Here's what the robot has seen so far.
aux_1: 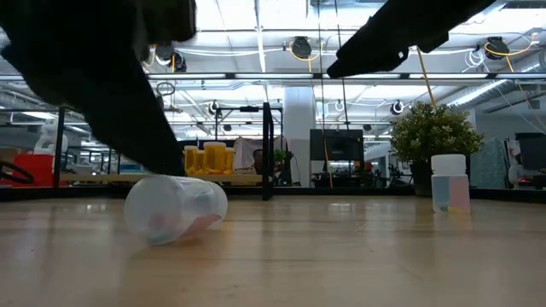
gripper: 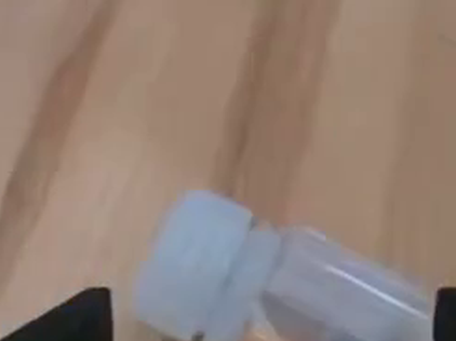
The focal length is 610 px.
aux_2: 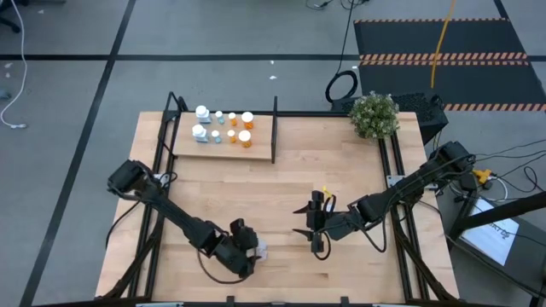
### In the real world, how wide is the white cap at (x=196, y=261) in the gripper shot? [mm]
roughly 19 millimeters

